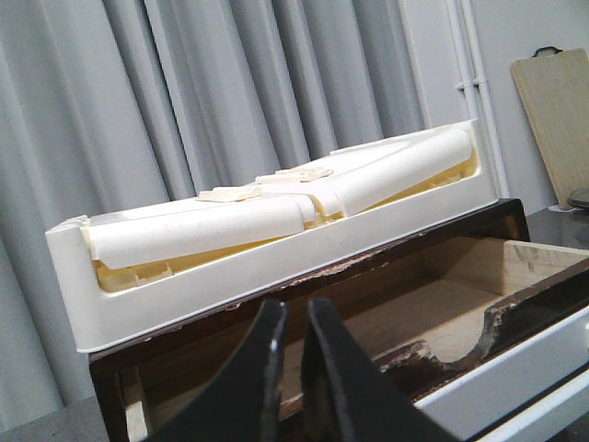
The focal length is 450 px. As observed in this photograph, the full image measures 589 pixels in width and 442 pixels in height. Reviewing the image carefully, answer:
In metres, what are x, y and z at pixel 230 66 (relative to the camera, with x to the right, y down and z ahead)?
(-0.115, -0.242, 0.810)

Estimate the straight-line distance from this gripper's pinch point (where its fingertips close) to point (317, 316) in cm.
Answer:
1.9

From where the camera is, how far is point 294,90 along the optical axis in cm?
91.1

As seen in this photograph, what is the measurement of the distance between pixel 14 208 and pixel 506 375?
724mm

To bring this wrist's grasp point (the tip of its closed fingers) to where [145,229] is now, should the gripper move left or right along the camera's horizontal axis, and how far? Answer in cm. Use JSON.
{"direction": "left", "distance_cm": 8.8}

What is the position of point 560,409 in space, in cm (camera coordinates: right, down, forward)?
(11.1, 8.6, 19.1)

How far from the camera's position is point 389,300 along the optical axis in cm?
43.9

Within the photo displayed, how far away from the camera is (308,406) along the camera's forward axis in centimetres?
9.5

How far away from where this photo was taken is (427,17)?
1.045 metres

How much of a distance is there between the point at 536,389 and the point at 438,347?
0.370ft

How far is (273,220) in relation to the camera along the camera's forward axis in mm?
300

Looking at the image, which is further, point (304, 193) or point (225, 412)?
point (304, 193)

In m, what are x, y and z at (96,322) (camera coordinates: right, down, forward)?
(-0.111, 0.067, 0.254)

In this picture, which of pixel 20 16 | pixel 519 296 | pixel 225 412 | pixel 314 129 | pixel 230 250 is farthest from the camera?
pixel 314 129

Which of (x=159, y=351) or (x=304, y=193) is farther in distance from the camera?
(x=304, y=193)

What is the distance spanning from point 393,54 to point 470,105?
0.754ft

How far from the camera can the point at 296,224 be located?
305 mm

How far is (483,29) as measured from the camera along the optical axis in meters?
1.104

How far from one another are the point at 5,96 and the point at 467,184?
0.664m

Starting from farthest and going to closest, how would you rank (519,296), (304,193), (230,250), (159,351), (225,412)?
1. (304,193)
2. (230,250)
3. (159,351)
4. (519,296)
5. (225,412)

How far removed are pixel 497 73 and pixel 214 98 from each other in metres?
0.726

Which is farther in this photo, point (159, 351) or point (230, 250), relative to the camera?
point (230, 250)

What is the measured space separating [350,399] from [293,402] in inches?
5.48

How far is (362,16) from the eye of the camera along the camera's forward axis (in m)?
1.002

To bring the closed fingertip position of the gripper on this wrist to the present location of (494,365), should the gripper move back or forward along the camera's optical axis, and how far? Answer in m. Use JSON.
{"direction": "forward", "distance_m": 0.100}

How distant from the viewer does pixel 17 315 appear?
0.680m

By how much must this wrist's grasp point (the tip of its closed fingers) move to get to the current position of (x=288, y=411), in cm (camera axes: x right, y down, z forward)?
(-0.2, 5.5, 7.7)
